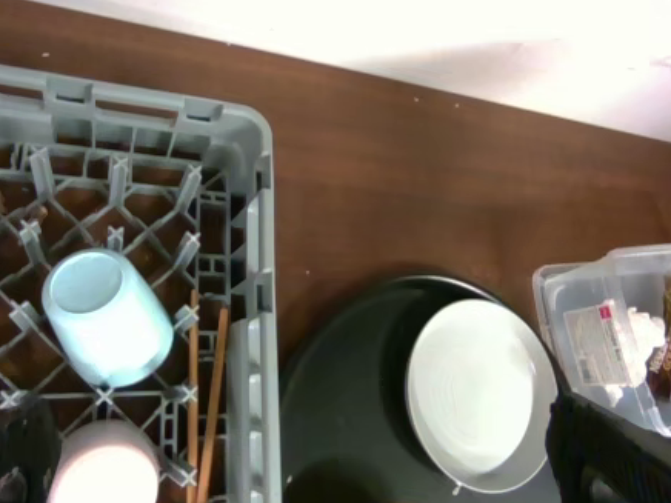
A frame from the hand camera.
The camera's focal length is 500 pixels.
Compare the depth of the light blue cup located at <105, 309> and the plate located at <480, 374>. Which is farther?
plate
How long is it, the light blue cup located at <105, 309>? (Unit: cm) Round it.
10
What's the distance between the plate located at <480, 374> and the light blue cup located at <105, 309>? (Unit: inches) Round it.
15
